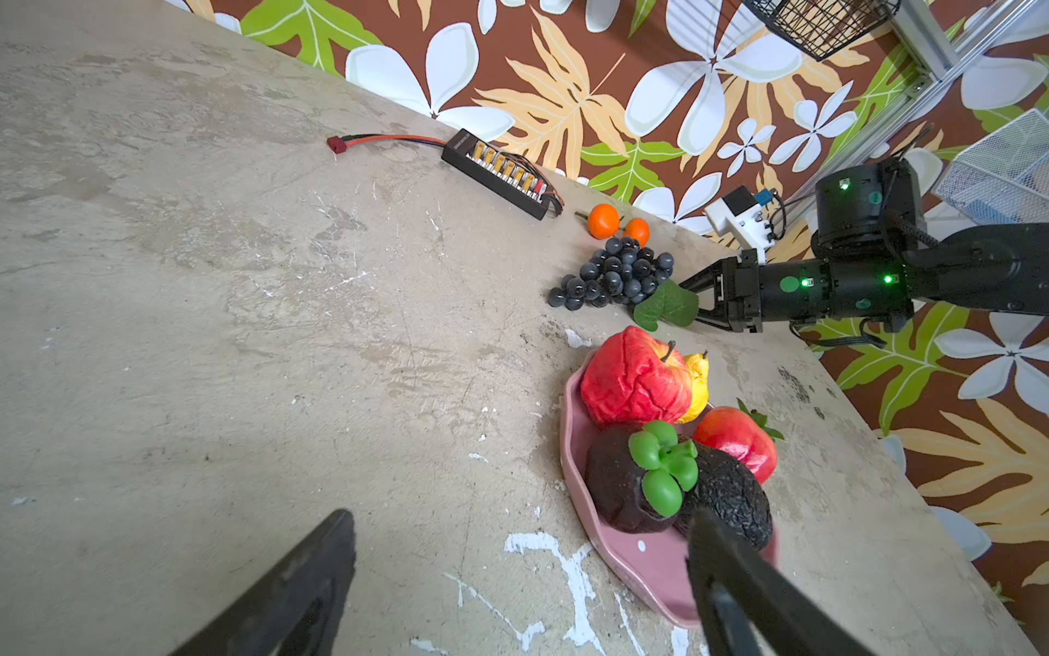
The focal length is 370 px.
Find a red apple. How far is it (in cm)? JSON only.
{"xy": [635, 388], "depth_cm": 24.5}
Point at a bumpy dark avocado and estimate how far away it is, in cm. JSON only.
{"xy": [726, 490], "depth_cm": 23.0}
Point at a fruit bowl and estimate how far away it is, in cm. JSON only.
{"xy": [642, 556], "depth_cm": 23.4}
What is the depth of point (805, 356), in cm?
61.6
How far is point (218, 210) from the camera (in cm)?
24.9
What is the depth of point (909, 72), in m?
0.614
